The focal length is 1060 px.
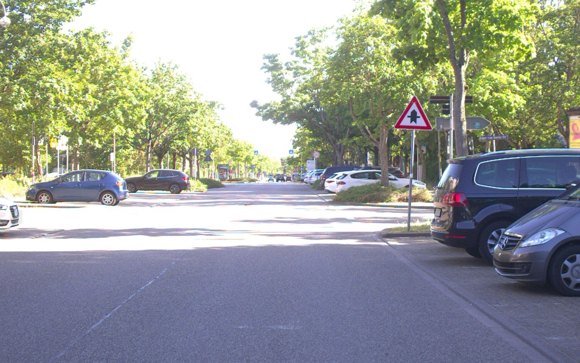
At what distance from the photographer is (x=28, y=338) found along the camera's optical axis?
31.3 feet

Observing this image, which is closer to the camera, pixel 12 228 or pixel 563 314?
pixel 563 314

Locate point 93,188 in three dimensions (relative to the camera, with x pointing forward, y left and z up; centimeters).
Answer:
(4176, 772, -26)

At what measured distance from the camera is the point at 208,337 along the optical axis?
9601mm

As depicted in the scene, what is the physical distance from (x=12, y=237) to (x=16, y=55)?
20480 millimetres

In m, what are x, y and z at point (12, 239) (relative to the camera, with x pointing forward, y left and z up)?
(22.97, 5.99, -1.23)

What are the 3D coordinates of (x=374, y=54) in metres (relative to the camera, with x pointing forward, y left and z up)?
(43.91, -3.49, 5.21)

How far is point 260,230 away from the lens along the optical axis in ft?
84.6

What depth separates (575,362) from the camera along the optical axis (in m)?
8.41

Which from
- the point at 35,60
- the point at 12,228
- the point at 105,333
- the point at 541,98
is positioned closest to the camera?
the point at 105,333

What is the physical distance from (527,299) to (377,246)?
8.61m

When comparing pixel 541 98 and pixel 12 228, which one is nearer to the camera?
pixel 12 228

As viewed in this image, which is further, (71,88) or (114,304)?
(71,88)

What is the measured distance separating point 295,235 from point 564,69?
28.9 meters

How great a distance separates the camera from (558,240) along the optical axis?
12317 millimetres

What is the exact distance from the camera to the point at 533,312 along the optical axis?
1140cm

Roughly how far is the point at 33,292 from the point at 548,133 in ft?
170

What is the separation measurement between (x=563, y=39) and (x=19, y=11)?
957 inches

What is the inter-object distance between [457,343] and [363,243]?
12.6 meters

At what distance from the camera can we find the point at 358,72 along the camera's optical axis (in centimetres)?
4426

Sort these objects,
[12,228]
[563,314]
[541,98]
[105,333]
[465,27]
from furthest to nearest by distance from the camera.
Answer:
[541,98] > [465,27] > [12,228] > [563,314] > [105,333]

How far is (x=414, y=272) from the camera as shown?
16131 millimetres

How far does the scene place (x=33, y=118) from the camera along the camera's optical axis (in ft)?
150
